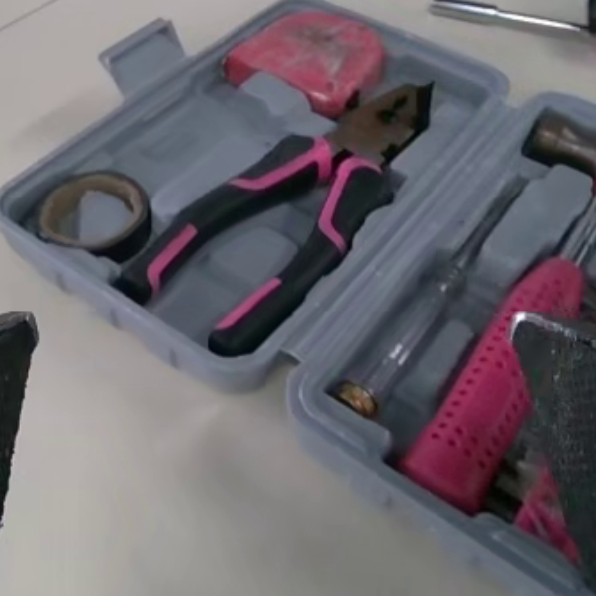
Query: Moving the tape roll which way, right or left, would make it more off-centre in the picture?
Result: left
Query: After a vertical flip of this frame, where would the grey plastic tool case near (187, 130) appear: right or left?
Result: left
